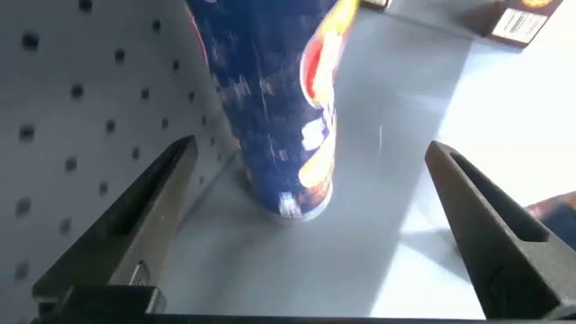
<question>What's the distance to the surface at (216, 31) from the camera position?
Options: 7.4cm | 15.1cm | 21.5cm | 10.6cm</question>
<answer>10.6cm</answer>
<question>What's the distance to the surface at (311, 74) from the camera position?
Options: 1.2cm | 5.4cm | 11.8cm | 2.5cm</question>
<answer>11.8cm</answer>
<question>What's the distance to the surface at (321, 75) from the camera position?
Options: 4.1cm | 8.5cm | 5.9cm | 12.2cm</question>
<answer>12.2cm</answer>
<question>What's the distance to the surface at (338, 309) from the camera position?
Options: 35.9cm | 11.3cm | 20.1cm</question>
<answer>20.1cm</answer>
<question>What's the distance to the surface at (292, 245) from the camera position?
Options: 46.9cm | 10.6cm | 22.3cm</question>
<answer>22.3cm</answer>
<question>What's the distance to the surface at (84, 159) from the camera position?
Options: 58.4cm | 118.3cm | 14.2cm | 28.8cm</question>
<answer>14.2cm</answer>
